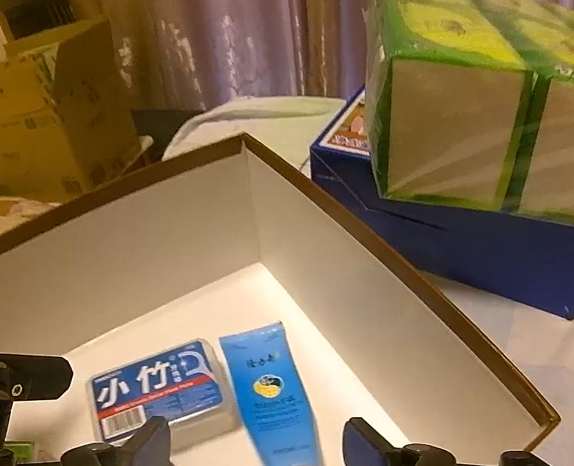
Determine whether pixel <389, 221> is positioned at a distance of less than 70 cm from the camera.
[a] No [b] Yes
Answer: b
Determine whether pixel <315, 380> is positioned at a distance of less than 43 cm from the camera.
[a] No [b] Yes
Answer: b
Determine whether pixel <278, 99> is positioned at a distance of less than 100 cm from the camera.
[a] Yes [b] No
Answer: a
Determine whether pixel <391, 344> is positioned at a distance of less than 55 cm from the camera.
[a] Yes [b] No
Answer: a
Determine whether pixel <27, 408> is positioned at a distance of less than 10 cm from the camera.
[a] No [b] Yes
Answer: a
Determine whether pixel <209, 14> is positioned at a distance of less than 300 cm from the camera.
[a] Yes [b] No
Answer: a
